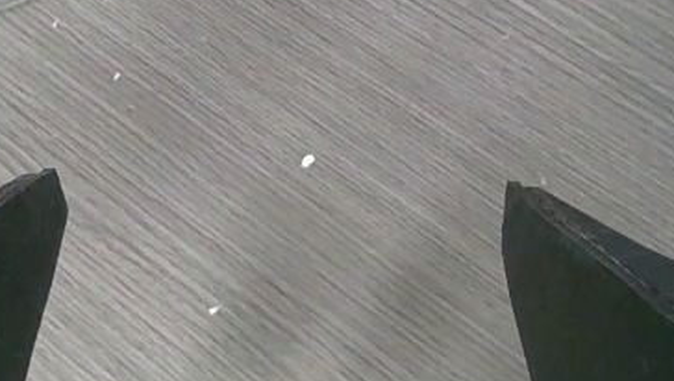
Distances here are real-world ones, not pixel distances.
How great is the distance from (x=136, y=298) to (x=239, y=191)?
5.3 cm

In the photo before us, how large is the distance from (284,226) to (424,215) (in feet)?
0.163

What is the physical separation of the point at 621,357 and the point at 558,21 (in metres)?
0.209

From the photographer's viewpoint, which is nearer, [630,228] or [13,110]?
[630,228]

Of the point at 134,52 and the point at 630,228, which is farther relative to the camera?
the point at 134,52

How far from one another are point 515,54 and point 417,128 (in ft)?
0.146

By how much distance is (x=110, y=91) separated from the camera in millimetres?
299

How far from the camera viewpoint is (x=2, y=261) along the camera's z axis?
12.2 cm

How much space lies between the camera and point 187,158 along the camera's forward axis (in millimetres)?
294

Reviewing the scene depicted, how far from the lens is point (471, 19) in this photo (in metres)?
0.291

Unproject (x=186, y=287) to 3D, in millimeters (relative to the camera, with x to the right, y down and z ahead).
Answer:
(-54, 34, 288)

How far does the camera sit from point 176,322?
0.941ft

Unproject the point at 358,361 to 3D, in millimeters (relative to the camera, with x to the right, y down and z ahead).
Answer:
(7, 57, 280)

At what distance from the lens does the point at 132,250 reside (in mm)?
291

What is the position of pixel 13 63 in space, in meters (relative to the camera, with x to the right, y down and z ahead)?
(-0.127, -0.050, 0.304)

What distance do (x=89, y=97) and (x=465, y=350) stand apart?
165mm

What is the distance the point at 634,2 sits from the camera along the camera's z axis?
287 millimetres

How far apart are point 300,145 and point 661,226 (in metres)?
0.126

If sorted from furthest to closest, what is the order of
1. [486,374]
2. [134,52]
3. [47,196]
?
[134,52], [486,374], [47,196]

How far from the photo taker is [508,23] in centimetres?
29.0

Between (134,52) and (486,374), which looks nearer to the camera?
(486,374)

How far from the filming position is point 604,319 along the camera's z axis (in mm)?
106

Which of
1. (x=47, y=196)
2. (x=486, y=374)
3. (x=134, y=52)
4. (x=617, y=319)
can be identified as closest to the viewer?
(x=617, y=319)
